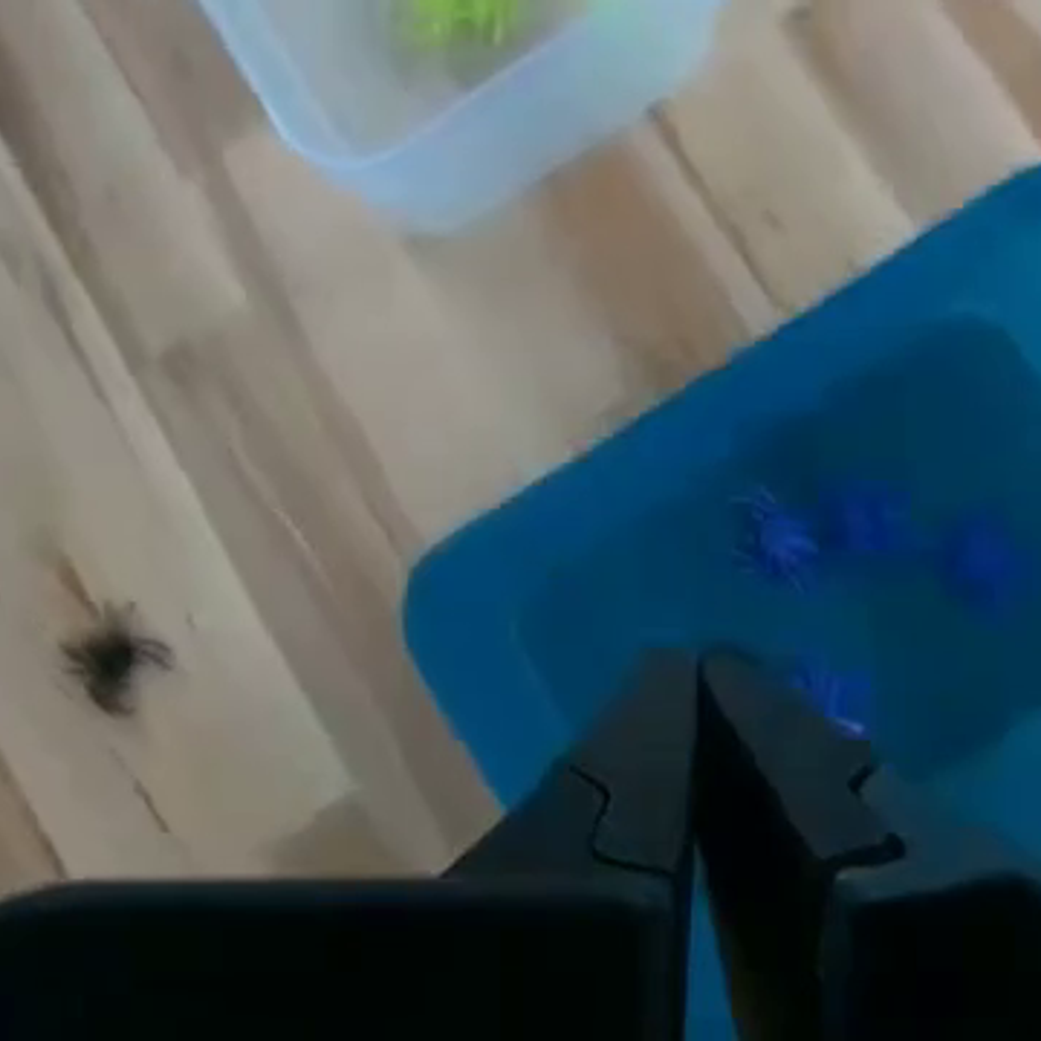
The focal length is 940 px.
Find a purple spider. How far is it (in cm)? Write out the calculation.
Pixel: (776, 545)
Edge pixels: (734, 511), (813, 570)
Apparent span = √((813 − 734)² + (570 − 511)²) = 99 px
Actual span ≈ 2.7 cm
Depth = focal length × actual span ÷ apparent span = 940 × 2.7 ÷ 99 = 25.6 cm
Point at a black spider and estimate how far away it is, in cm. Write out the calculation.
Pixel: (114, 649)
Edge pixels: (85, 688), (140, 637)
Apparent span = √((140 − 85)² + (688 − 637)²) = 75 px
Actual span ≈ 2.3 cm
Depth = focal length × actual span ÷ apparent span = 940 × 2.3 ÷ 75 = 28.8 cm
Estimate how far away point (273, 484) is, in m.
0.281
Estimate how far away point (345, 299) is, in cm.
28.4
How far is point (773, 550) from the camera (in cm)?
26.3
